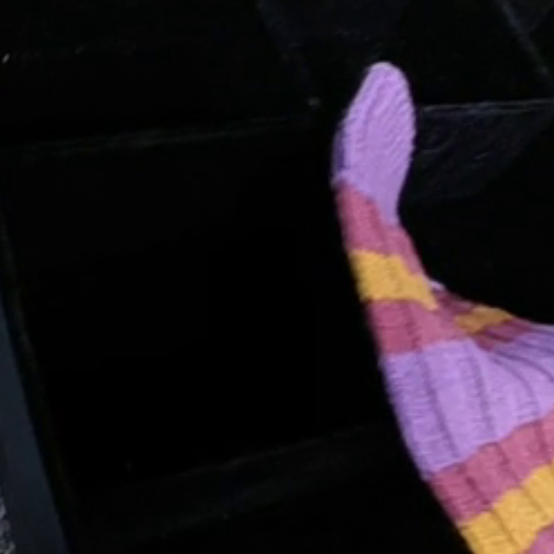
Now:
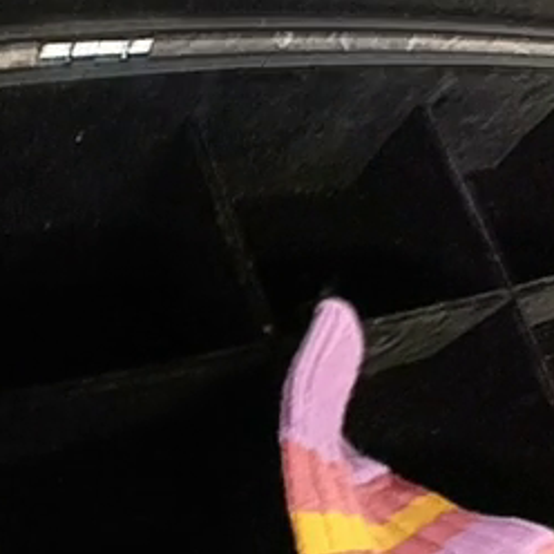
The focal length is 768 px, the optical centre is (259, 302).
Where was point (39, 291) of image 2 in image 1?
[69, 109]
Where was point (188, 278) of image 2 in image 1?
[227, 79]
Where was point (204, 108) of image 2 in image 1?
out of view
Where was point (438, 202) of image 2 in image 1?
[481, 24]
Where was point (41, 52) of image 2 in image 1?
out of view
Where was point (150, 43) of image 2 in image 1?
out of view
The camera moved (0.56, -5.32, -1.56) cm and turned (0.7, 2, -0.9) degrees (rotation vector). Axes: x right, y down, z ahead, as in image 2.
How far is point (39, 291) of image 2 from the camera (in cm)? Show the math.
In image 1: (69, 109)
Lens distortion: too large to triangulate
Depth by eye: about 23.7 cm
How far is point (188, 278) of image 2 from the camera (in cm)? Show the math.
In image 1: (227, 79)
Lens distortion: too large to triangulate
Depth by eye: about 22.5 cm
